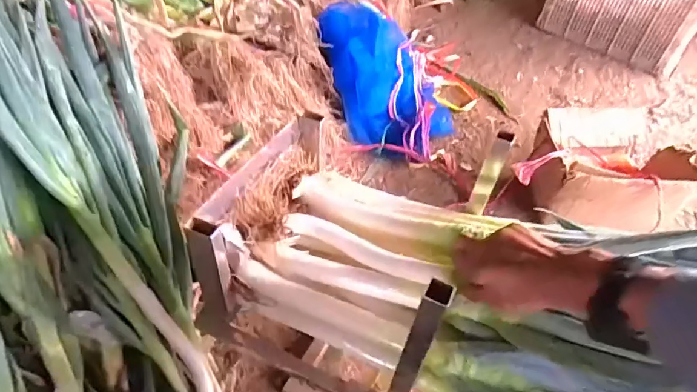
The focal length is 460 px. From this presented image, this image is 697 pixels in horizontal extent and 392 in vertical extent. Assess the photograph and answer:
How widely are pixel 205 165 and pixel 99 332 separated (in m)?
0.38

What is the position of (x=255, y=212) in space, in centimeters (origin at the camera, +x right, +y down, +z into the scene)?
(-12.7, 2.3, 63.9)

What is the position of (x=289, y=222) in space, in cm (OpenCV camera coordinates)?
(-7.9, 3.6, 62.6)

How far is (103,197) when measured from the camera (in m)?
0.73

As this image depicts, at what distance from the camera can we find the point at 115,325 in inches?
27.28

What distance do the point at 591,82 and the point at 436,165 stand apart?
0.70m

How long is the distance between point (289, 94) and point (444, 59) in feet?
1.93

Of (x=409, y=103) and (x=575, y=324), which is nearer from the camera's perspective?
(x=575, y=324)

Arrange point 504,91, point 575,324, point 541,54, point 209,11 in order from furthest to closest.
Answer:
point 541,54 → point 504,91 → point 209,11 → point 575,324

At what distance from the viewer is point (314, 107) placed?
1.16m

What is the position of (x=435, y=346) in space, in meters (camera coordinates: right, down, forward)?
(0.102, 0.175, 0.537)

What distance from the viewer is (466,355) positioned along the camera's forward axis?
530 millimetres

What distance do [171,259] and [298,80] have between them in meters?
0.55

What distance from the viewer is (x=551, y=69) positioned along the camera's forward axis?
4.817 feet

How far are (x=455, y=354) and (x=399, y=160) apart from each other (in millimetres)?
658

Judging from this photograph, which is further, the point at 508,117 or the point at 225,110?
the point at 508,117

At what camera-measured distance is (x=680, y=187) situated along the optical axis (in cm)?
89.1

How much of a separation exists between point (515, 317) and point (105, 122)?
0.71 meters

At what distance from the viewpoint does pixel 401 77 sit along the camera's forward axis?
1.20 m

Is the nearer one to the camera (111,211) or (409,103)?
(111,211)

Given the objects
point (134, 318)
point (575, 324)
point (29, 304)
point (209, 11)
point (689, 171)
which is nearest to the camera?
point (575, 324)

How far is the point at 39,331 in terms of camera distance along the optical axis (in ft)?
2.02

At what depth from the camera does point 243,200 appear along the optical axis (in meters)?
0.63
